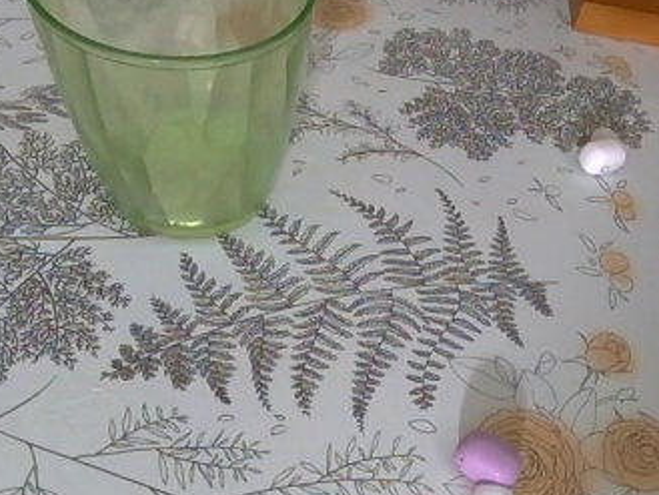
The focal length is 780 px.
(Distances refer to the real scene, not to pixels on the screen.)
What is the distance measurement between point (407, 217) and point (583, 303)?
0.08 metres

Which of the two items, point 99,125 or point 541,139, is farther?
point 541,139

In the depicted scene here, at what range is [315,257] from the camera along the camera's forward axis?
11.58 inches

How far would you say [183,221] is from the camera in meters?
0.28

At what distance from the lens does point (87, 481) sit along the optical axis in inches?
9.33

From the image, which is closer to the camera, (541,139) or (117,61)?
(117,61)

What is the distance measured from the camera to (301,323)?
0.905 ft

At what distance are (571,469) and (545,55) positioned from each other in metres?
0.22

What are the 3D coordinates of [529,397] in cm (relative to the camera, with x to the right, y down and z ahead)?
(6.9, 5.2, 26.3)

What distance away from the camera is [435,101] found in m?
0.35

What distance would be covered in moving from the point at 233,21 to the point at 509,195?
131 millimetres

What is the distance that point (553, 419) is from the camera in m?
0.26

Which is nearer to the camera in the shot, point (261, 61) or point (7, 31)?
point (261, 61)

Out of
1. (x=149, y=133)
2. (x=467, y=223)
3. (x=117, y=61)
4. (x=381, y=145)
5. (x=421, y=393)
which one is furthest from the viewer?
(x=381, y=145)

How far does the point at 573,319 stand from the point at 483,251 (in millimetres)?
44

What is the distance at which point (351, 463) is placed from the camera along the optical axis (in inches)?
9.64

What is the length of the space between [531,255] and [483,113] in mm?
82

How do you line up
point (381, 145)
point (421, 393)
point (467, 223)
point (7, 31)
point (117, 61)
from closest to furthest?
point (117, 61)
point (421, 393)
point (467, 223)
point (381, 145)
point (7, 31)

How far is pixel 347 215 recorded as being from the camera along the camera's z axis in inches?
12.12

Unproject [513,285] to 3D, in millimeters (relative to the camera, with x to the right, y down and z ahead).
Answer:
(71, 15, 293)

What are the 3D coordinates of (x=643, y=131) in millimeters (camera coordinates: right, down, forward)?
(149, -55, 356)

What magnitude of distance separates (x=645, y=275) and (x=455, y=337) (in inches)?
3.48

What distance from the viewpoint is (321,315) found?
27.8cm
